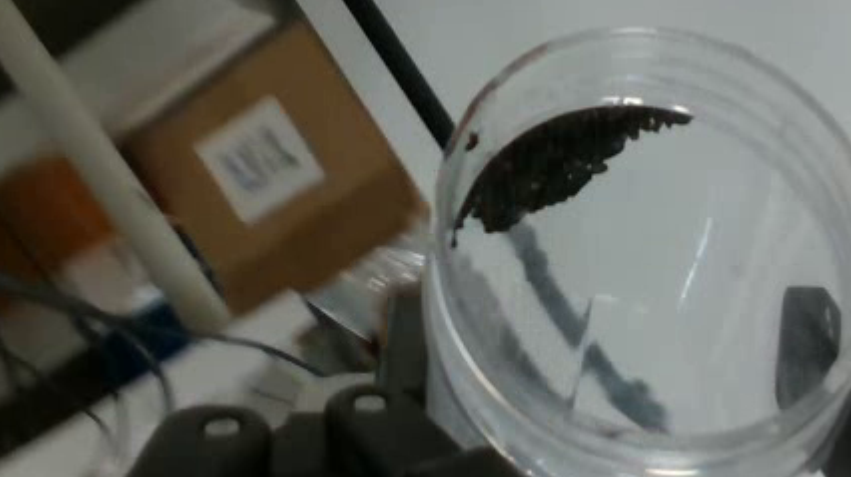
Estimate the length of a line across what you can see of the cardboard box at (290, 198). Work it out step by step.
Real size ≈ 22.4 cm
Opposite edges: (211, 81), (338, 269)
Size in pixels = sqrt((338 - 211)^2 + (269 - 81)^2) = 227 px
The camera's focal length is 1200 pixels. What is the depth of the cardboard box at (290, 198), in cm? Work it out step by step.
Depth = focal length * real size / size in pixels = 1200 * 22.4 / 227 = 118.4 cm
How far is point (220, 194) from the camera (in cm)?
120.1
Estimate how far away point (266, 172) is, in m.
1.188
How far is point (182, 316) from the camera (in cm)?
101.0
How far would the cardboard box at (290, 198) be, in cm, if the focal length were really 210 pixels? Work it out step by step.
Depth = focal length * real size / size in pixels = 210 * 22.4 / 227 = 20.7 cm
